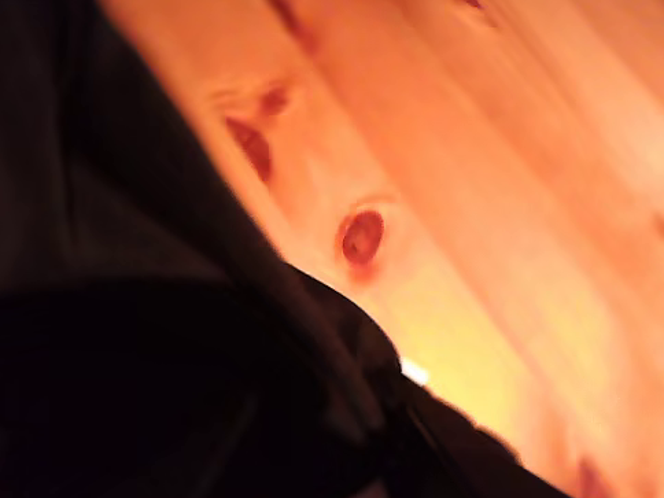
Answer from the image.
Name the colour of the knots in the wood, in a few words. dark reddish brown
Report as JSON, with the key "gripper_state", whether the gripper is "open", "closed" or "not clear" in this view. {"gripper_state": "not clear"}
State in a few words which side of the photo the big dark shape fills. the left side
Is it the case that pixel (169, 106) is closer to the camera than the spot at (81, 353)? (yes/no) No.
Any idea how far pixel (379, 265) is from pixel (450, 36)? About 12.7 centimetres.
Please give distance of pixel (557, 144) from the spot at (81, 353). About 21.9 centimetres.
